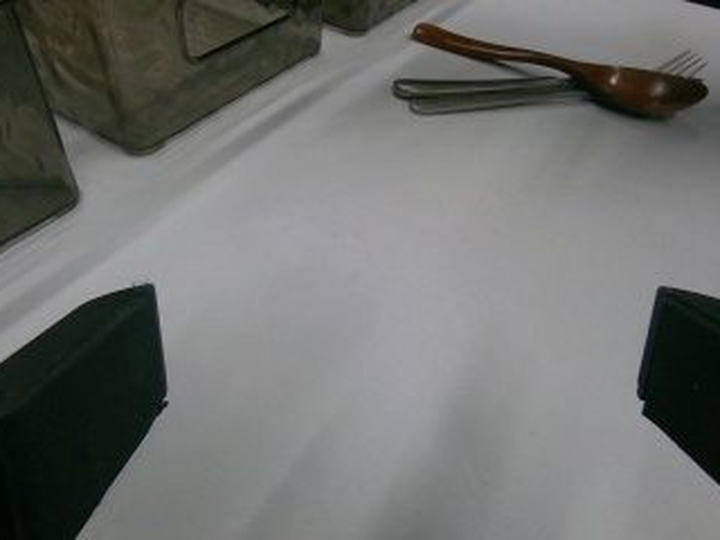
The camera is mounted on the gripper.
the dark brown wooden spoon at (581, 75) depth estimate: 11.7 inches.
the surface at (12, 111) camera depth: 6.3 inches.
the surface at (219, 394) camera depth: 5.9 inches.
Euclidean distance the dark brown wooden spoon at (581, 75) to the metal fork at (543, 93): 1.1 inches.
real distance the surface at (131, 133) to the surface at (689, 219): 10.4 inches.
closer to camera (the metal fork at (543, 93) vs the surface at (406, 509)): The surface at (406, 509).
